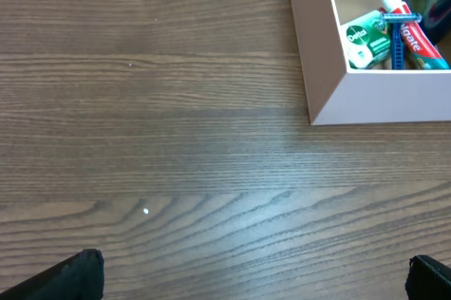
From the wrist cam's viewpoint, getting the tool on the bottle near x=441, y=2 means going up.
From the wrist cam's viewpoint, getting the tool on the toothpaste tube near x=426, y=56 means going up.
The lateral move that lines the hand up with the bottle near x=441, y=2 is 7.6 in to the right.
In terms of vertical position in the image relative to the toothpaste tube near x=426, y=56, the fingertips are further down.
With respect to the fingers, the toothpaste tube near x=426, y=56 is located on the right.
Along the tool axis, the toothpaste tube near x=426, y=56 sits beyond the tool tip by 11.2 in.
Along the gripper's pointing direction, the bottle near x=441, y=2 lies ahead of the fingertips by 11.4 in.
